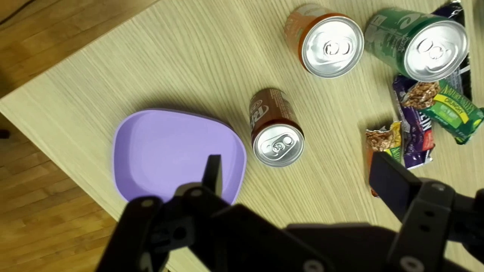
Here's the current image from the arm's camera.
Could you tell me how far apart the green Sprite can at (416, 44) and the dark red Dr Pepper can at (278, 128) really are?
~14.2 cm
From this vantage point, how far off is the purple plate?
~41.0 cm
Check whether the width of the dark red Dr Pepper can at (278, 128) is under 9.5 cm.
yes
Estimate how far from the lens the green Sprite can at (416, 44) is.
~24.2 cm
